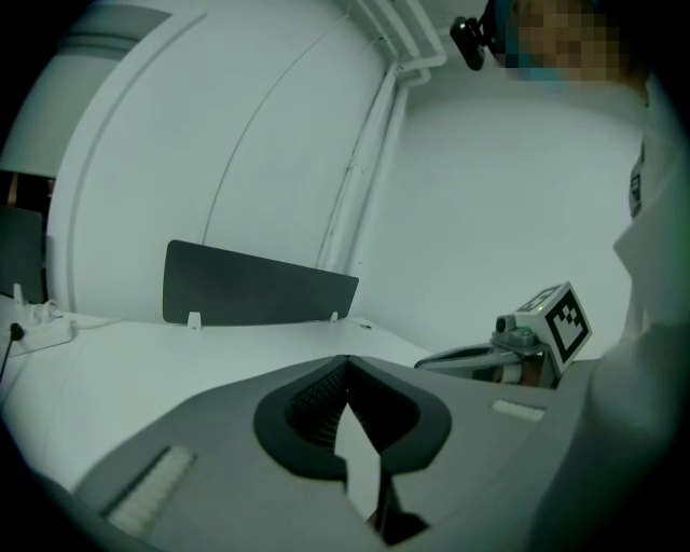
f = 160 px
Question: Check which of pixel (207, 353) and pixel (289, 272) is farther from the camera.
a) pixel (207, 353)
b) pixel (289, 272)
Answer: b) pixel (289, 272)

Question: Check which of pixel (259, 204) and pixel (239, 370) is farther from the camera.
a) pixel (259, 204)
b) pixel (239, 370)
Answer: a) pixel (259, 204)

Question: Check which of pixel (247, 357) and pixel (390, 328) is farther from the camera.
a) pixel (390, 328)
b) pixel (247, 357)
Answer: a) pixel (390, 328)

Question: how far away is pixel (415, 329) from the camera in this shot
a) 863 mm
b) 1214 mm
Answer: a) 863 mm

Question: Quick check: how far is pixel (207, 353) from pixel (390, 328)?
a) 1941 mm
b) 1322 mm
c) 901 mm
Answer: c) 901 mm

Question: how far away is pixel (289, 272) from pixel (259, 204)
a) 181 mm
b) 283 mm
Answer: b) 283 mm

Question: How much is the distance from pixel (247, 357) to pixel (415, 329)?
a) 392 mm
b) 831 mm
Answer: b) 831 mm

